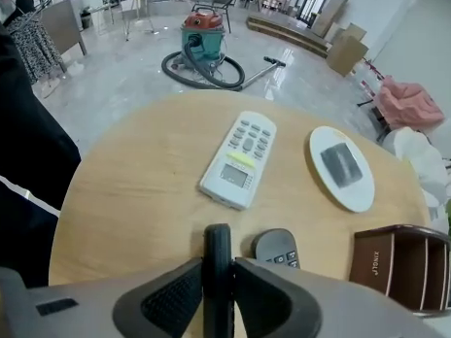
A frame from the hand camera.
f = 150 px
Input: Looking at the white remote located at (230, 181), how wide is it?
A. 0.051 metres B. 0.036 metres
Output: A
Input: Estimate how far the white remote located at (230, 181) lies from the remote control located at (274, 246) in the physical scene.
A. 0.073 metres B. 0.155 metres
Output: A
